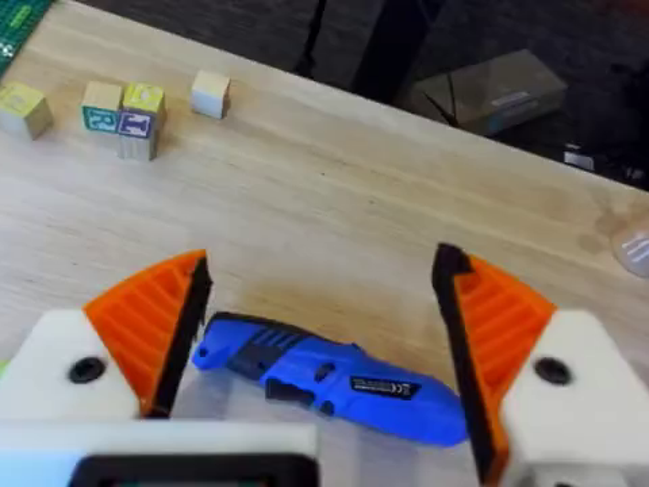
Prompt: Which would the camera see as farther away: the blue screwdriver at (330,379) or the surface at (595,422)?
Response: blue screwdriver at (330,379)

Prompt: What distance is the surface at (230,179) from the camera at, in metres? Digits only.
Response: 0.438

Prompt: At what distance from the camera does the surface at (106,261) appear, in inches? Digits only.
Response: 14.7

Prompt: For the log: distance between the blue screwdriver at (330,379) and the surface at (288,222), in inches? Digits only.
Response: 6.0

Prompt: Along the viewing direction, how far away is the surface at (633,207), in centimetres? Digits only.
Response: 55.1

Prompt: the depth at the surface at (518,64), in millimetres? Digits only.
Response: 1882

